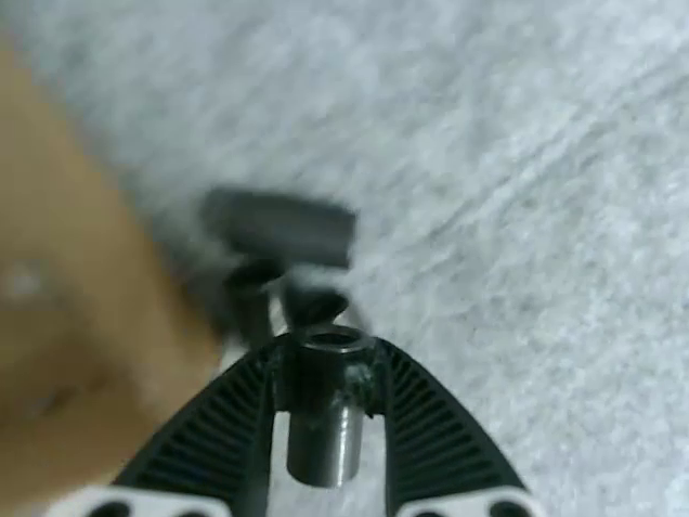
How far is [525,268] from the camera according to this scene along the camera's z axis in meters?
0.144

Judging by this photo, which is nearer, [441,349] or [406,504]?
[406,504]

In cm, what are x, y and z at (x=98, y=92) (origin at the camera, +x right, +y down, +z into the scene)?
(-6.4, -4.3, 12.9)

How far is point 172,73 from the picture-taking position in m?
0.126

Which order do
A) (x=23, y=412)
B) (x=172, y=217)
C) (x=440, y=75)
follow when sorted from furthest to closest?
(x=23, y=412), (x=172, y=217), (x=440, y=75)

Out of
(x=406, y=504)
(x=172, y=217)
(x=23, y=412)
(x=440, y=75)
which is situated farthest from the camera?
(x=23, y=412)

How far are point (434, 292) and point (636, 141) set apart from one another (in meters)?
0.067

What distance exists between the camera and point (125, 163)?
0.449 ft

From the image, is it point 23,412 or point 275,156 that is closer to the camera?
point 275,156

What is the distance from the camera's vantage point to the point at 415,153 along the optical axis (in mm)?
131

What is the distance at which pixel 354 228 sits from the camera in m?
0.127

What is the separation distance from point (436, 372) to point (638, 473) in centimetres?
8.9

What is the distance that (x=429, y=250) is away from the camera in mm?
143

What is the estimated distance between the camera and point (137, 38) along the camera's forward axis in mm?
123

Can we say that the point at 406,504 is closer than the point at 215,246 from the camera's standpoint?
Yes

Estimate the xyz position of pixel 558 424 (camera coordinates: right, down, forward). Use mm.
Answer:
(74, 58, 168)

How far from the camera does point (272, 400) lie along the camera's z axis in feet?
0.354

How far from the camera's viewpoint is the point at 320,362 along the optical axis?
110 millimetres

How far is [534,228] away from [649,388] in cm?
7.3

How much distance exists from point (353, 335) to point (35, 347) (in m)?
0.111

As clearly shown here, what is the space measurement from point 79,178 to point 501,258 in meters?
0.113

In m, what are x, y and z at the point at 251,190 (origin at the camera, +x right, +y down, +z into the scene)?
(-0.026, -0.019, 0.138)

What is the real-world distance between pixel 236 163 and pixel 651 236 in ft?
0.389
